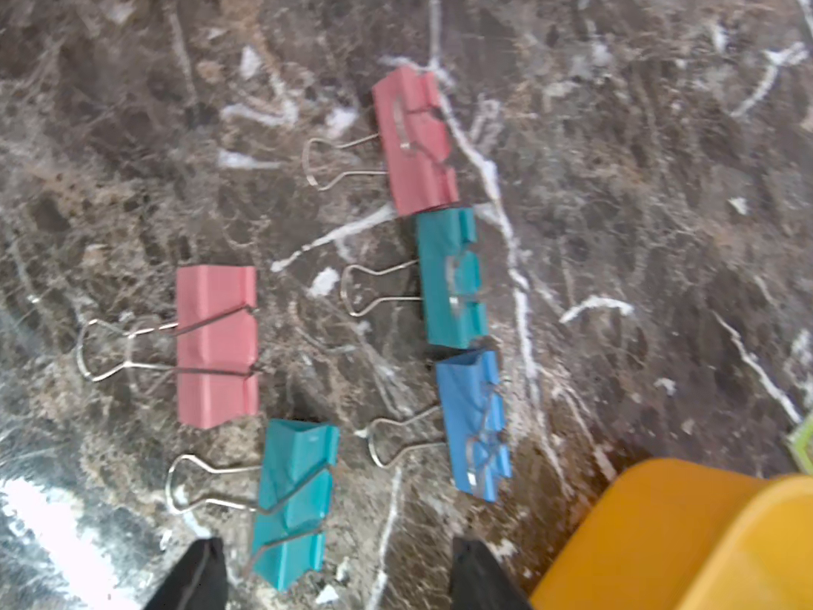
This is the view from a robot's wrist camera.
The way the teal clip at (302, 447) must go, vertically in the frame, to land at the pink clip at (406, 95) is up.
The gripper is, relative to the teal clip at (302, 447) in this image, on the right.
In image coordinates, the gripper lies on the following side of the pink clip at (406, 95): left.
